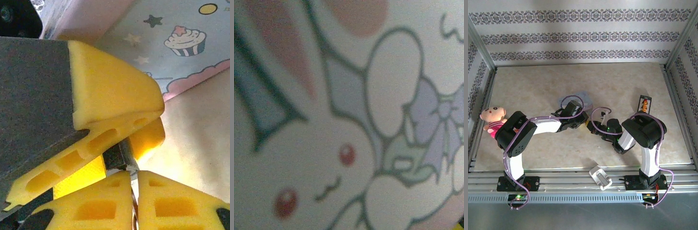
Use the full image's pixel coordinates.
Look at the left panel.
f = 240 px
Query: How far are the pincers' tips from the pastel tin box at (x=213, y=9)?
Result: 7.1 centimetres
